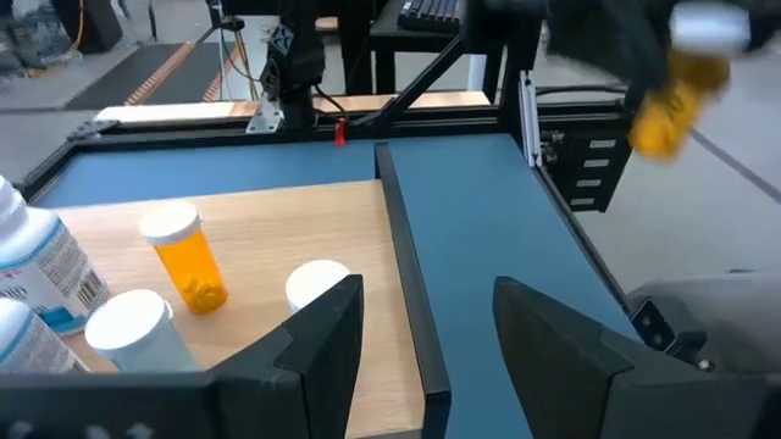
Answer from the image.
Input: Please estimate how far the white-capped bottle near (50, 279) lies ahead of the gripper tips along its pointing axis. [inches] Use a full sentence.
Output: In the gripper's forward direction, the gap from the tips to the white-capped bottle near (50, 279) measures 2.9 inches.
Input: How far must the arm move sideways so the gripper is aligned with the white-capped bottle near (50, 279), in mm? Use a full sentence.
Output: The horizontal offset in the image from the tool tip to the white-capped bottle near (50, 279) is 179 millimetres left.
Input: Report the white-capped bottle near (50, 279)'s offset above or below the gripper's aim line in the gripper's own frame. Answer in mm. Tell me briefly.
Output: Move 36 millimetres down.
